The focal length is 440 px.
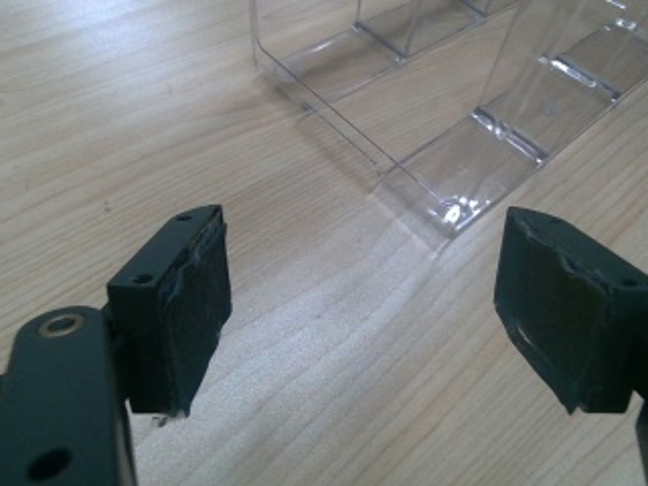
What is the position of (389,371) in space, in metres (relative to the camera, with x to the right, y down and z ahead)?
(0.025, 0.048, 0.165)

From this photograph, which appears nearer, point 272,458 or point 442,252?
point 272,458

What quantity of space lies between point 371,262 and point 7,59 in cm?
22.3

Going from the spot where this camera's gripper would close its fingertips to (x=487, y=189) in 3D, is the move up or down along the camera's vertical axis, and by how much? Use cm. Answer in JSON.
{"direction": "up", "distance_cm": 2.8}

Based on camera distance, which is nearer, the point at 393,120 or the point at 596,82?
the point at 393,120

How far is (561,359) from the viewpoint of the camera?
8.2cm

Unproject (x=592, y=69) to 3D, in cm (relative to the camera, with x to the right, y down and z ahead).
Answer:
(17.0, -11.0, 27.2)

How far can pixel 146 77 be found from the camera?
238 millimetres

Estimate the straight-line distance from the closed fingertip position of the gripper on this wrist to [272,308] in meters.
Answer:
0.07

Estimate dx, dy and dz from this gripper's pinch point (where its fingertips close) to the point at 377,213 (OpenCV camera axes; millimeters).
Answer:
(12, -15, 91)

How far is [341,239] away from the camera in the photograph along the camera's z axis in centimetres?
19.3

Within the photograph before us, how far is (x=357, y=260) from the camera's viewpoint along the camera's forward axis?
0.19 meters

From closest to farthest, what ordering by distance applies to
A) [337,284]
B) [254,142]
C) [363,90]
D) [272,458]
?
[272,458]
[337,284]
[254,142]
[363,90]

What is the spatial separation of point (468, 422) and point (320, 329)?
0.06 meters

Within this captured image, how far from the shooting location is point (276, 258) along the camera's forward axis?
18.6cm

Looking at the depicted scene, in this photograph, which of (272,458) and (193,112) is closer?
(272,458)

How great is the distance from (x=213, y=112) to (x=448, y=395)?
17.5 cm

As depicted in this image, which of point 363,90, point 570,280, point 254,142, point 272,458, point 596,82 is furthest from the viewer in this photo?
point 596,82

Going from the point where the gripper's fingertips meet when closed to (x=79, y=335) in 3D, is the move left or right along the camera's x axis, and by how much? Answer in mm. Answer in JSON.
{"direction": "left", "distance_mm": 51}

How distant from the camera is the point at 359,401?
6.23 inches

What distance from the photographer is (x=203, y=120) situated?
8.83 inches

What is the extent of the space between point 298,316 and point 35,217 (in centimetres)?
12.0

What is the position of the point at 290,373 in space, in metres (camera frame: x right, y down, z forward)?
(-0.012, 0.048, 0.162)

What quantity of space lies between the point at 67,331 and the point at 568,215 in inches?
8.37

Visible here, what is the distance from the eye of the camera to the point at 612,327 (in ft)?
0.23

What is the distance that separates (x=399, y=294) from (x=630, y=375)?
110 millimetres

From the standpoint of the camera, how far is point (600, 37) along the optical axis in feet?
0.96
